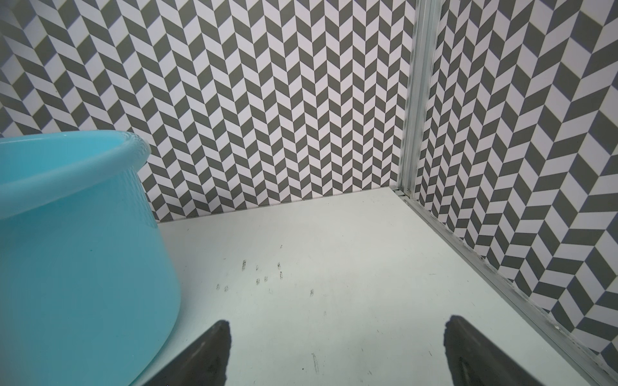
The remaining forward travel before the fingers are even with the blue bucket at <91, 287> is 4.1 centimetres.
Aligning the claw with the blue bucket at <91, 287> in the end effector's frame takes 16.0 centimetres to the left and 2.4 centimetres down.
